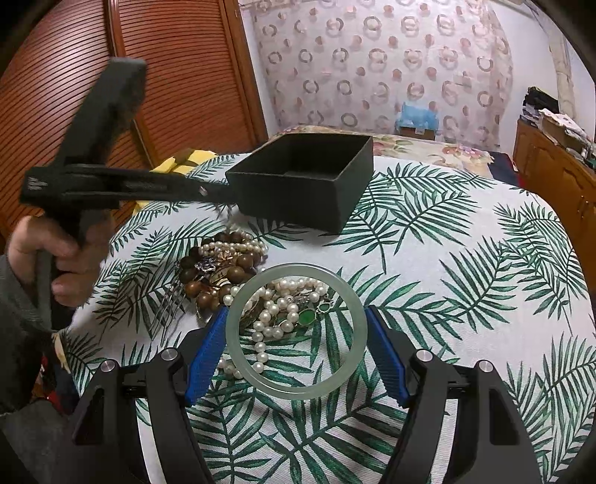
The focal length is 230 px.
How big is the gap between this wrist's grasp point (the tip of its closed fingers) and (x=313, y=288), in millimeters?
45

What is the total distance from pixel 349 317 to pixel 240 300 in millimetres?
79

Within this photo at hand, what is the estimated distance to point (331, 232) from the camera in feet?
0.704

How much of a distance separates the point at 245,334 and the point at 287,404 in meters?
0.060

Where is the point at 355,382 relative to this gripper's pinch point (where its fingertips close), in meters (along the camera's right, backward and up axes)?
(0.034, 0.011, -0.042)

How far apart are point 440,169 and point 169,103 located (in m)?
1.048

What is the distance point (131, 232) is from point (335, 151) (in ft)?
1.122

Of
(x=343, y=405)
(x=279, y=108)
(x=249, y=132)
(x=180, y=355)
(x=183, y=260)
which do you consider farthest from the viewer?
(x=279, y=108)

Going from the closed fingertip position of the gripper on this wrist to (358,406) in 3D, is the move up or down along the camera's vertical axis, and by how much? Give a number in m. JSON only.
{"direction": "down", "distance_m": 0.053}

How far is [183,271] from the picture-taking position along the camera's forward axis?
0.176 meters

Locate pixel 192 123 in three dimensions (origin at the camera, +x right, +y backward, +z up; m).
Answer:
(-0.501, -0.898, 0.616)

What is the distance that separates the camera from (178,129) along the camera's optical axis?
83.8 cm

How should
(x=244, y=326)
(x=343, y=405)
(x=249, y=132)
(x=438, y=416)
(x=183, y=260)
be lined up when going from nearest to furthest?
(x=438, y=416) → (x=343, y=405) → (x=244, y=326) → (x=183, y=260) → (x=249, y=132)

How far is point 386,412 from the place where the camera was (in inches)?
3.94

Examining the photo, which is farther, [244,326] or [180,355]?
[244,326]

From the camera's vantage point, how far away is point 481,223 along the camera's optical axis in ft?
0.610

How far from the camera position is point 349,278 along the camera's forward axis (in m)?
0.176

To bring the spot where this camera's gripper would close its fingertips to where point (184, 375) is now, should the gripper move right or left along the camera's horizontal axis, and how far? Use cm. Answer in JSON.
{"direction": "left", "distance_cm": 4.1}

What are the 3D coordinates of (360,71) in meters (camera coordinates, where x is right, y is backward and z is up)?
(0.549, -1.466, 1.544)

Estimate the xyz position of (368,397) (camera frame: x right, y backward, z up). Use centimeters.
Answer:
(4.2, -11.0, -8.5)

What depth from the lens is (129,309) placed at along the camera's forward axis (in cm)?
18.9

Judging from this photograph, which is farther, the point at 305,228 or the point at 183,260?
the point at 305,228

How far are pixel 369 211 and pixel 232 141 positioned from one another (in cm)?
119.7

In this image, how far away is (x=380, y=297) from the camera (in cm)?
15.8

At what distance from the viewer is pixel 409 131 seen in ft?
4.888

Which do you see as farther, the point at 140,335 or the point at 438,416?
the point at 140,335

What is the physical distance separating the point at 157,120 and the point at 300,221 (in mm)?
931
